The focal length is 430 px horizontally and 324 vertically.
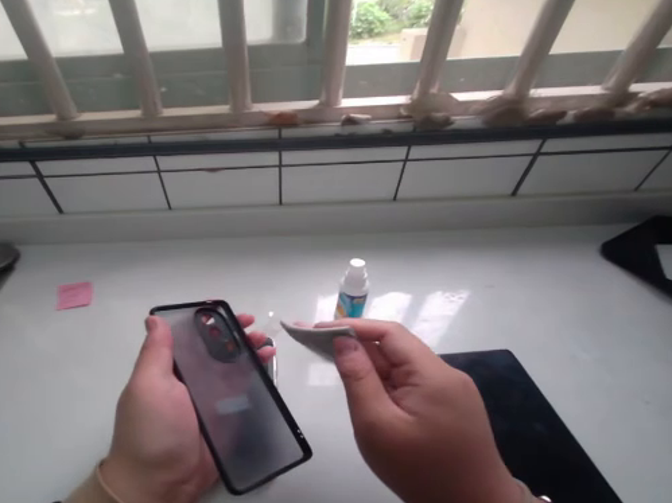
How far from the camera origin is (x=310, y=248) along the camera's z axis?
59.9cm

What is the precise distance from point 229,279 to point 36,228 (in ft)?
0.946

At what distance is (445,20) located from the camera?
1.417 ft

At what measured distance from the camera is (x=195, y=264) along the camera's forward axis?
0.601 meters

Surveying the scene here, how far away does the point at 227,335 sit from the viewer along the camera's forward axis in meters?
0.345

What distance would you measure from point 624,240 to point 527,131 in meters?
0.222

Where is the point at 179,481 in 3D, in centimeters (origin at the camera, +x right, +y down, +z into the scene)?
(-9.2, 18.2, 24.6)

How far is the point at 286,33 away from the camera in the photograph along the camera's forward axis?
1.716 feet

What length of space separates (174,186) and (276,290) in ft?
0.792

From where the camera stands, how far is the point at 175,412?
0.247 m

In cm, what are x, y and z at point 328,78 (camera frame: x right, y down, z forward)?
(-1.0, -24.6, 46.4)

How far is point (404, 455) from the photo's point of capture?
25.3 cm

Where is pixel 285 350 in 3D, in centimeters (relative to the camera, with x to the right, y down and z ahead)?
(-5.3, 13.3, 43.5)

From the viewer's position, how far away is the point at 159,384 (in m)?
0.252

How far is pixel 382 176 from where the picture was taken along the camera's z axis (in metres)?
0.567
